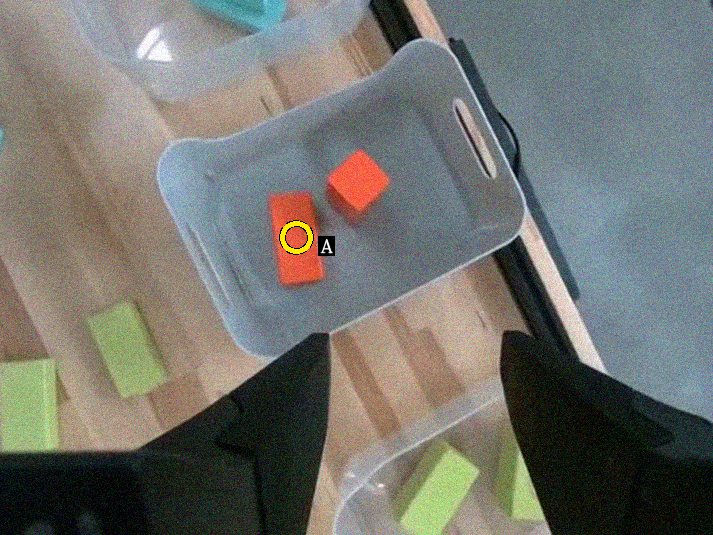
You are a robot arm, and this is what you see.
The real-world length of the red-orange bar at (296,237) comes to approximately 0.062 m.
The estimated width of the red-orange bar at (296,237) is 0.030 m.
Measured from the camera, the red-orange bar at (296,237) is 0.333 m away.
